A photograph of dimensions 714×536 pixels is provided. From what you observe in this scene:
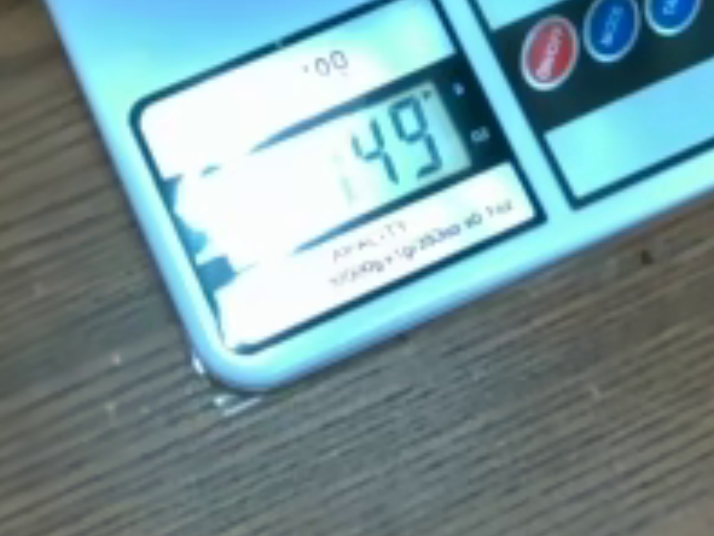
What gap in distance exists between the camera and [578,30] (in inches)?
9.52

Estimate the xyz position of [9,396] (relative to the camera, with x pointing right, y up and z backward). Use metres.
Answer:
(-0.072, -0.026, -0.239)

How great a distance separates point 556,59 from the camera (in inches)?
9.48

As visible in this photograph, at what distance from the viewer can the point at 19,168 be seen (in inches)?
9.91

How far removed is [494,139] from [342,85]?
3.2 cm

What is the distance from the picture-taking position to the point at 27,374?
241 mm

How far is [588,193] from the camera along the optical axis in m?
0.24

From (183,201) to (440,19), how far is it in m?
0.06

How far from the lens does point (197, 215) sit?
0.759 ft

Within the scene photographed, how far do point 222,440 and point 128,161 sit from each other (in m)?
0.06

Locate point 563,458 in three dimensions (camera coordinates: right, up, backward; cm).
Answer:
(4.1, -3.8, -23.9)

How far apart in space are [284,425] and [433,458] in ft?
0.10

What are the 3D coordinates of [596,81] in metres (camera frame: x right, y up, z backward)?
(0.048, 0.038, -0.241)

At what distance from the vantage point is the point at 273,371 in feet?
0.74

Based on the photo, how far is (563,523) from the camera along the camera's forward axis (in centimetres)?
23.5

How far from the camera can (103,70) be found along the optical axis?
0.774 feet

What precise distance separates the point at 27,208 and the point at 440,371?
0.09 metres

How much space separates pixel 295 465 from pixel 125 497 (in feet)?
0.11
